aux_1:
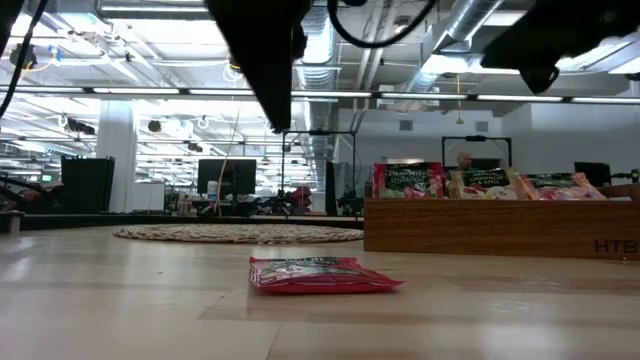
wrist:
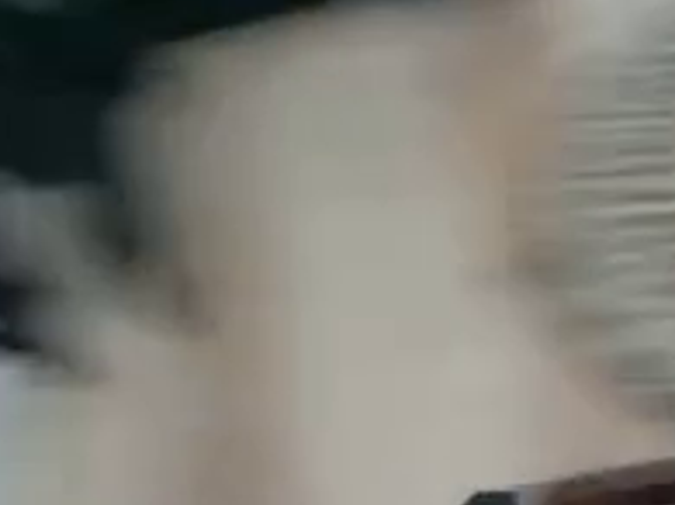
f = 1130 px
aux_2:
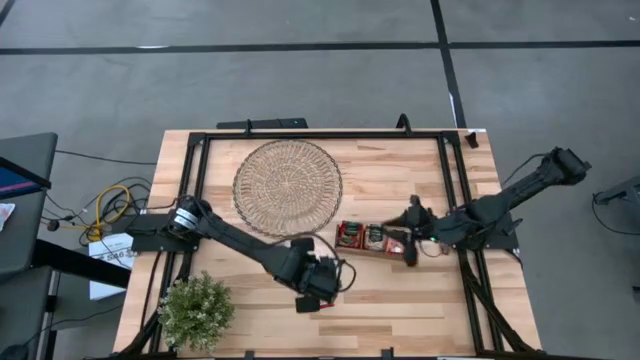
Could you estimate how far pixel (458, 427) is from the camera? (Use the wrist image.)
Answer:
Maybe 14.7 inches.
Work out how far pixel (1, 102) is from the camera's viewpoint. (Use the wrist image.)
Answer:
10.6 inches or so.
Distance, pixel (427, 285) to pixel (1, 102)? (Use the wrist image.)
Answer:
Just about 8.0 inches.
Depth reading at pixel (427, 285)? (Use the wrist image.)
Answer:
It's 17.0 inches away.
